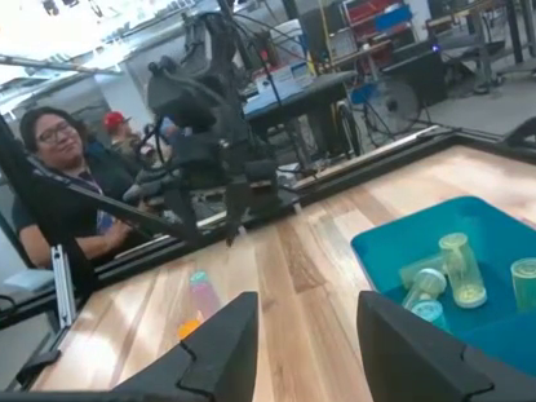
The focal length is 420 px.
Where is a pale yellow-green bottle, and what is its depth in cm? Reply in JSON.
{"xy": [455, 247], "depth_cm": 34.3}
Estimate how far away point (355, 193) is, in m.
0.72
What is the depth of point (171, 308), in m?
0.59
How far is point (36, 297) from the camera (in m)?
0.80
